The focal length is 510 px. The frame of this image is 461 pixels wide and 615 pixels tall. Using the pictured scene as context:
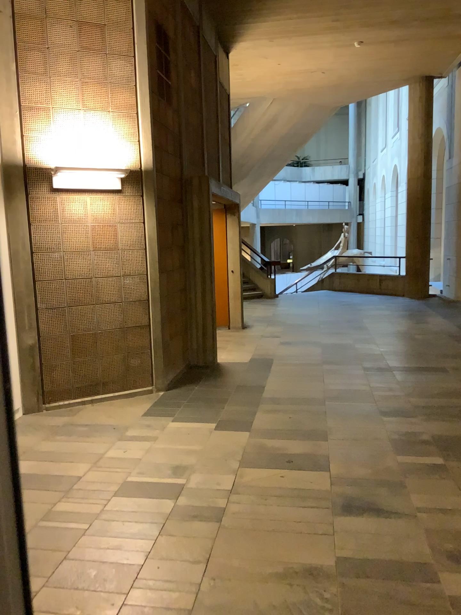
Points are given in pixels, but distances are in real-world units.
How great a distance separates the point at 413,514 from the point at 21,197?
383 cm

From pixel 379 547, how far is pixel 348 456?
3.38 feet

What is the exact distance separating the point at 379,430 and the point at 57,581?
8.37 ft

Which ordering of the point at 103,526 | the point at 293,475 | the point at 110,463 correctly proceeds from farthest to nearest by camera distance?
the point at 110,463 → the point at 293,475 → the point at 103,526

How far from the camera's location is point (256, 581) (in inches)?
90.4

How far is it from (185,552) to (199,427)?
1.65 meters

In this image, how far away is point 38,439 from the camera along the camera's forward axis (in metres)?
4.04

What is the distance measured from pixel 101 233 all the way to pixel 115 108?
1.16m

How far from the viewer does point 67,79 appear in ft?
14.8

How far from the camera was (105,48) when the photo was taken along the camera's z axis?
4637mm

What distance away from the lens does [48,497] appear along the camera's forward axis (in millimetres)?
3133

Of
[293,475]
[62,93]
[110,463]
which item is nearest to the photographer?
[293,475]

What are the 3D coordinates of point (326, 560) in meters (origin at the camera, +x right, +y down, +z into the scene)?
(0.46, 1.23, 2.43)

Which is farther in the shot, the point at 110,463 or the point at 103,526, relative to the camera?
the point at 110,463

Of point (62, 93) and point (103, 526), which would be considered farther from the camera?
point (62, 93)

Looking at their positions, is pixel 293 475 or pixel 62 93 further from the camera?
pixel 62 93

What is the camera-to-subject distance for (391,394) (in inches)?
187

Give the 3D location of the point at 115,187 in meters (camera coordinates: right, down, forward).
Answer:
(-1.07, -1.06, 4.78)

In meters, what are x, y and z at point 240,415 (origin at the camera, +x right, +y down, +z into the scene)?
(0.09, 0.99, 4.41)

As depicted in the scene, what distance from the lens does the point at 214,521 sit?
2789 mm

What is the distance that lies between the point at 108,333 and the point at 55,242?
0.98m

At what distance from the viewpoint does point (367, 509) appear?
2861 mm

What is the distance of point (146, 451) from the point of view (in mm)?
3729
